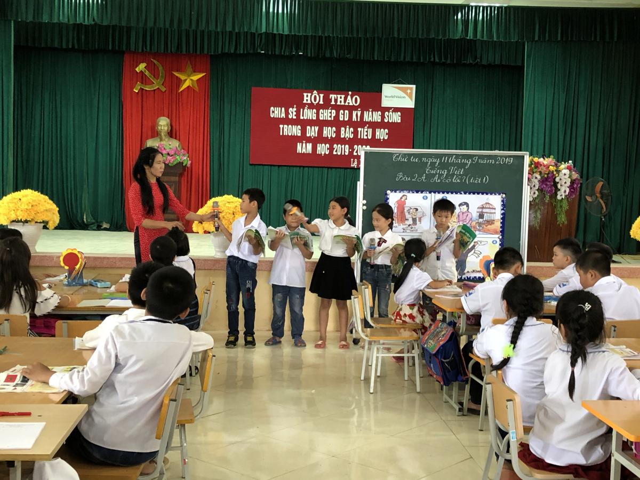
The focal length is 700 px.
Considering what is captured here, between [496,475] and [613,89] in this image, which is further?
[613,89]

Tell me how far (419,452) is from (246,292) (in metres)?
2.44

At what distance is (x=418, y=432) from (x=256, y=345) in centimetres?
214

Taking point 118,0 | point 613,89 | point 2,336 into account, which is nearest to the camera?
point 2,336

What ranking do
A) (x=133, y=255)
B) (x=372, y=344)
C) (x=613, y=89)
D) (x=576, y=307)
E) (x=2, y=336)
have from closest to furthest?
(x=576, y=307) → (x=2, y=336) → (x=372, y=344) → (x=133, y=255) → (x=613, y=89)

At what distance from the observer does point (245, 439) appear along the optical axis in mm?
3613

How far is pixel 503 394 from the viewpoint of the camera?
246 cm

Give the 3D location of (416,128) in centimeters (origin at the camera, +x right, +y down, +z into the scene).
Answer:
(163, -189, 1180)

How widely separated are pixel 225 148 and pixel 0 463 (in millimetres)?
9691

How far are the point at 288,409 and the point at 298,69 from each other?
8.46m

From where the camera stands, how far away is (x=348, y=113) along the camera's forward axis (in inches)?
458

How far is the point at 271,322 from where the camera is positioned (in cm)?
604

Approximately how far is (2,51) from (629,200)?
30.9 ft

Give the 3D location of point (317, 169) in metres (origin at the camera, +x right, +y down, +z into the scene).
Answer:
(-0.05, -1.19, 11.83)

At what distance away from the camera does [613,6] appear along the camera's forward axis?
31.3ft

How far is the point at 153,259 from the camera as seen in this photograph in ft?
13.1

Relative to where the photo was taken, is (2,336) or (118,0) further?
(118,0)

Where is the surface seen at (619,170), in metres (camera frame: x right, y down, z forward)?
(4.66, -1.08, 10.88)

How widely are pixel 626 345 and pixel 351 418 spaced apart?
153 cm

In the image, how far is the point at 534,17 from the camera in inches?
375

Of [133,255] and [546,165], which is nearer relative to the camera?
[133,255]

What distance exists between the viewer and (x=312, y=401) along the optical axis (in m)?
4.29

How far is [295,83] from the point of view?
11.6 meters
